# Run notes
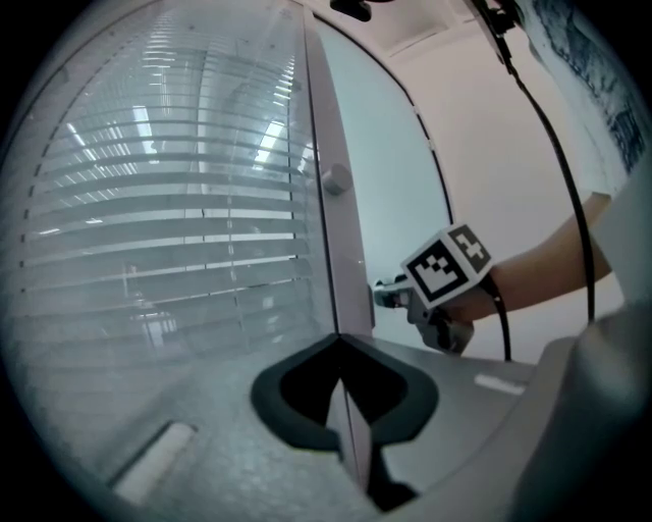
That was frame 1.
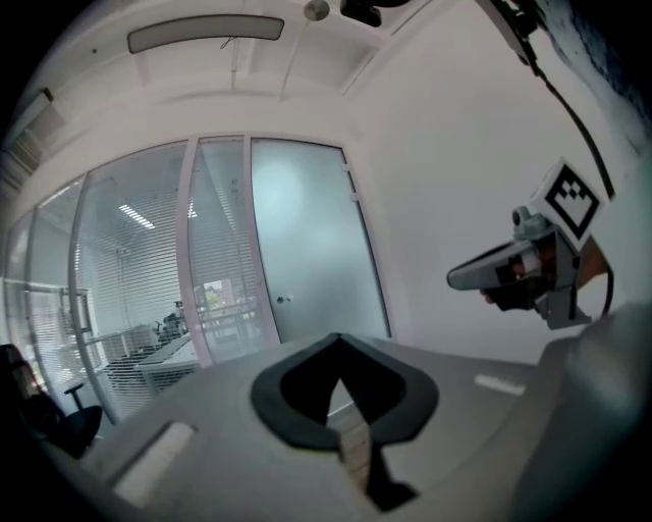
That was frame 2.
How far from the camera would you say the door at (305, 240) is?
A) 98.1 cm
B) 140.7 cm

A

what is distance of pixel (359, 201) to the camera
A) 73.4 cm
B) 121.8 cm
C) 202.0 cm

B

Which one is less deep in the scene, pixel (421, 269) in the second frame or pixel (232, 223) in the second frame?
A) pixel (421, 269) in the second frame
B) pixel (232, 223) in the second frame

B

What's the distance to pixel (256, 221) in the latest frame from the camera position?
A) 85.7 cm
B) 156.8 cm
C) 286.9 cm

A

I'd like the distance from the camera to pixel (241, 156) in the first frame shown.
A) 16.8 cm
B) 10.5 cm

B

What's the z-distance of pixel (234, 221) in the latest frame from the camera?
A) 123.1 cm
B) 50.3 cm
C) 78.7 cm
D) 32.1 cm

C

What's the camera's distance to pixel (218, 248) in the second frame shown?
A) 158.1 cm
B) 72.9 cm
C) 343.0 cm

B

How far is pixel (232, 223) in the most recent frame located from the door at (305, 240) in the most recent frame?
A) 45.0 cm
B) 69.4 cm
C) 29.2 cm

A

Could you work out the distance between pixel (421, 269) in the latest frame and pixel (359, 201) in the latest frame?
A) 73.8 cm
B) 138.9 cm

A

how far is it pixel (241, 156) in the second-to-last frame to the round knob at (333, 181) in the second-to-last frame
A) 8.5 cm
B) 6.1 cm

A

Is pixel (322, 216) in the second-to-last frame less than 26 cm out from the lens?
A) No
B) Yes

B

